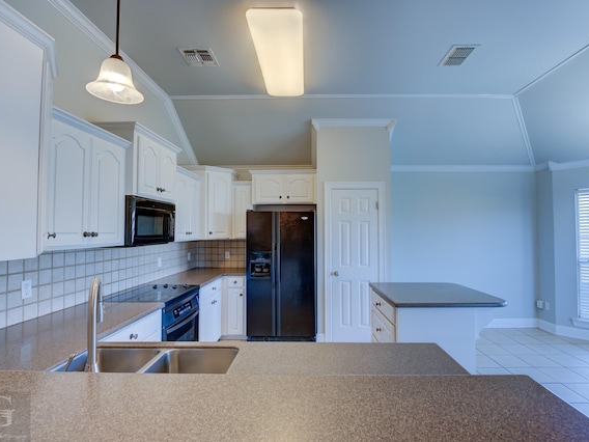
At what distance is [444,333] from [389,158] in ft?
7.80

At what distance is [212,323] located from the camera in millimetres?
3478

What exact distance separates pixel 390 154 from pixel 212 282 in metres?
3.04

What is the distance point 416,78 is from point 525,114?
174cm

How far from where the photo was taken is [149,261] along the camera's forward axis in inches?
130

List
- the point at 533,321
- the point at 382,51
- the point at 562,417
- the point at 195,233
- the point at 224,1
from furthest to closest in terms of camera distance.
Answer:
1. the point at 533,321
2. the point at 195,233
3. the point at 382,51
4. the point at 224,1
5. the point at 562,417

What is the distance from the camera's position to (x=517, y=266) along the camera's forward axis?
443 cm

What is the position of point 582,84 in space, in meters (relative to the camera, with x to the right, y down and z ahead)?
(3.05, -1.45, 2.97)

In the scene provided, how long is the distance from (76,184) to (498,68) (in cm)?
391

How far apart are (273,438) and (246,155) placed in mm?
4213

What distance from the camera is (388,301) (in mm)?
2278

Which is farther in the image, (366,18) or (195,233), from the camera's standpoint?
(195,233)

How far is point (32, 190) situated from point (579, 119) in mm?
5153

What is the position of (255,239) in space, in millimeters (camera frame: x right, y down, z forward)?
(-499, 234, 3753)

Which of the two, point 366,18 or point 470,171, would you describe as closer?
point 366,18

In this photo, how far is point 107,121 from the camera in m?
2.50

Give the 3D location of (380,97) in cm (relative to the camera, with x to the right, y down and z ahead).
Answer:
(106, -154, 356)

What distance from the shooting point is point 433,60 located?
9.28 feet

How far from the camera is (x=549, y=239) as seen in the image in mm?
4190

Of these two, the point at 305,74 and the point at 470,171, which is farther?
the point at 470,171

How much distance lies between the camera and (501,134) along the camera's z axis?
3.98 metres

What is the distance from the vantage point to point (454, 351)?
214cm

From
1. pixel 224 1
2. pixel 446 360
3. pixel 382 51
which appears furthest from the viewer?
pixel 382 51
